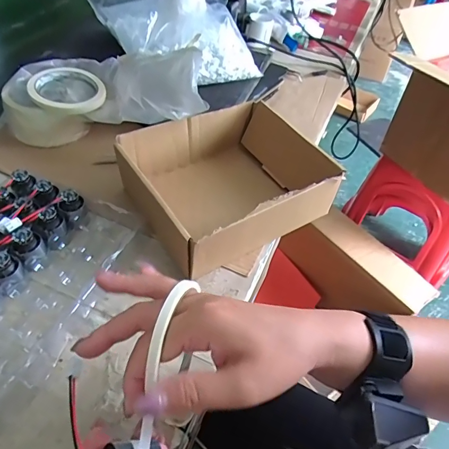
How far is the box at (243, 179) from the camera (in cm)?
46.5
